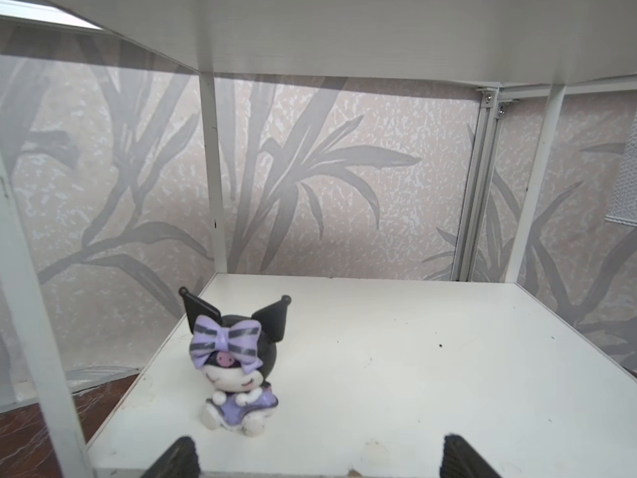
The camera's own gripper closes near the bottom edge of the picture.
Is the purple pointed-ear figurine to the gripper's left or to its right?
left
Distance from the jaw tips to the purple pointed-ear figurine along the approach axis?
around 1.9 in
